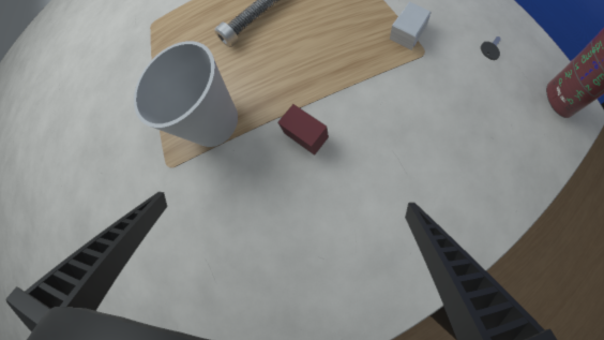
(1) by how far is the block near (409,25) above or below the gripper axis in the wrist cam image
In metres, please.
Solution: up 0.085 m
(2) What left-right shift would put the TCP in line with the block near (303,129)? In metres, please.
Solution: right 0.004 m
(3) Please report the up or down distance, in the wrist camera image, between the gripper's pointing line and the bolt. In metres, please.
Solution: up 0.100 m
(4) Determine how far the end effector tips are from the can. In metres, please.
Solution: roughly 0.311 m
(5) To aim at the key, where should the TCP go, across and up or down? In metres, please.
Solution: right 0.230 m, up 0.071 m
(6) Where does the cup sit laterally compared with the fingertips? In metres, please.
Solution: left 0.121 m
